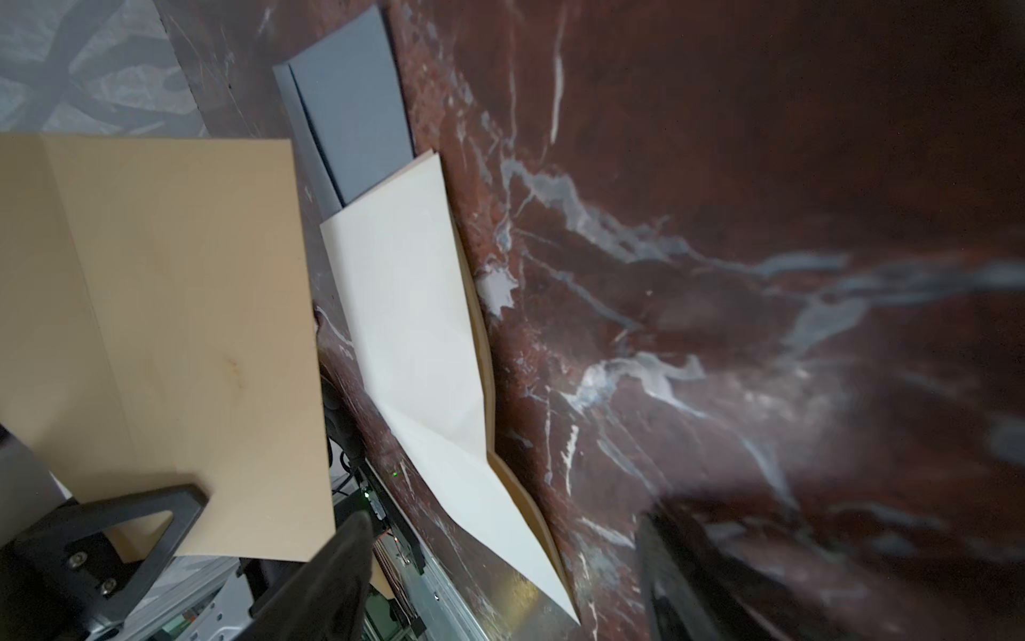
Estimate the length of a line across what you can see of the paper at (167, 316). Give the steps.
Real size ≈ 17.4 cm
Endpoints: (167, 140), (167, 485)
Size in pixels = 485 - 140 = 345 px
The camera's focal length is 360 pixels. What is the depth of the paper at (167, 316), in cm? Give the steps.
Distance = focal length × real size / size in pixels = 360 × 17.4 / 345 = 18.2 cm
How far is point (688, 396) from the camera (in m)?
0.073
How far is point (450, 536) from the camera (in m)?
0.282
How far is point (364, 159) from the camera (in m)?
0.140
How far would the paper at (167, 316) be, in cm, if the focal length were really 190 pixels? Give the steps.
Distance = focal length × real size / size in pixels = 190 × 17.4 / 345 = 9.6 cm
